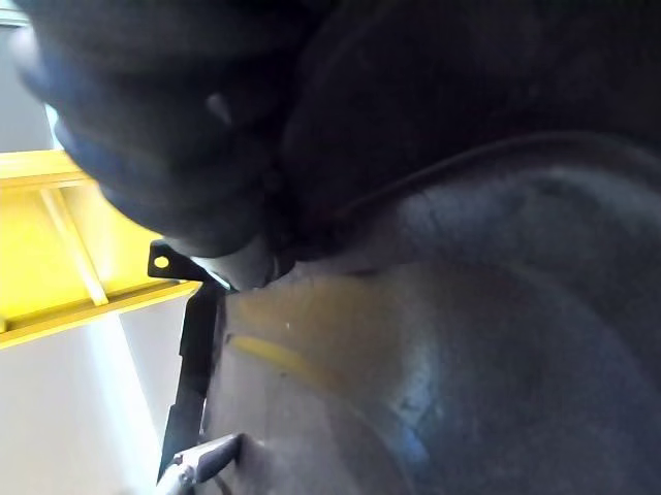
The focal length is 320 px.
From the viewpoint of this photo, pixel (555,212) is 6.0 cm away.
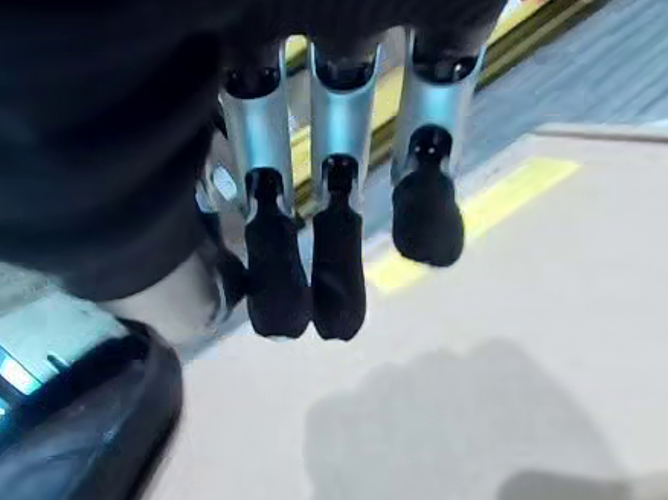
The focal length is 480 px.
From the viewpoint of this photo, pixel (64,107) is 5.6 cm away.
